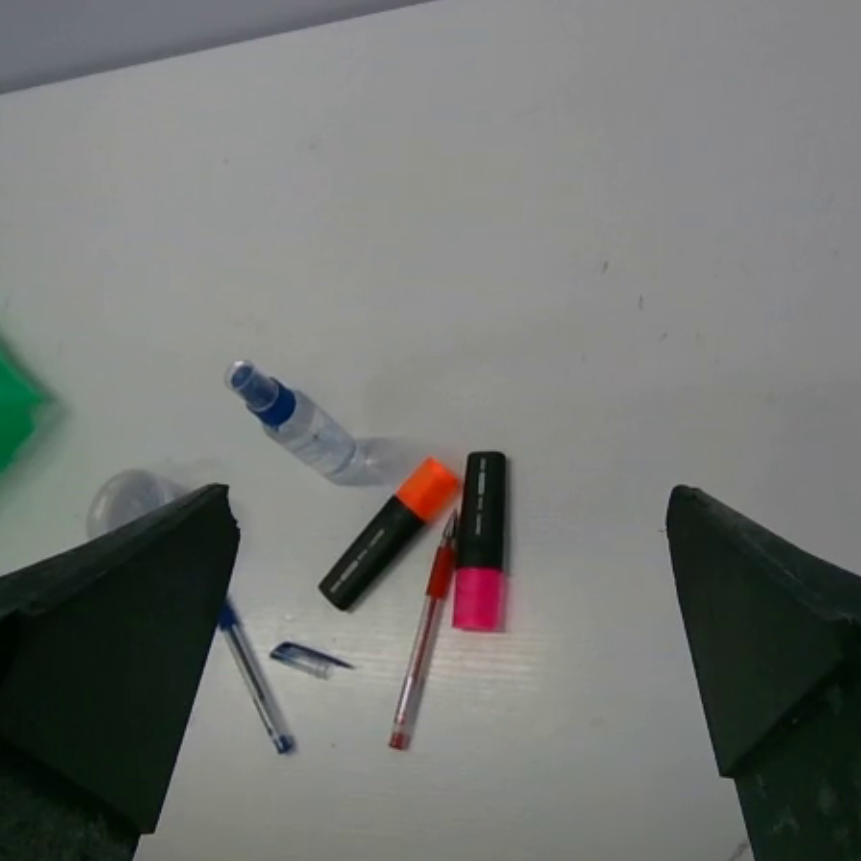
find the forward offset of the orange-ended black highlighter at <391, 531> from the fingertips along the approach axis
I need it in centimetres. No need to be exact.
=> 15 centimetres.
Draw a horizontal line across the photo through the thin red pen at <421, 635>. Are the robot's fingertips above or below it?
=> Above.
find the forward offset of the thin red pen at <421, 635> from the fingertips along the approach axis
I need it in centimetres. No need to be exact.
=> 10 centimetres.
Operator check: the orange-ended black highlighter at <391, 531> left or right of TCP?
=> Left.
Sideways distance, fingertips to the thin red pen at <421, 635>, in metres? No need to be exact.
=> 0.03 metres to the left.
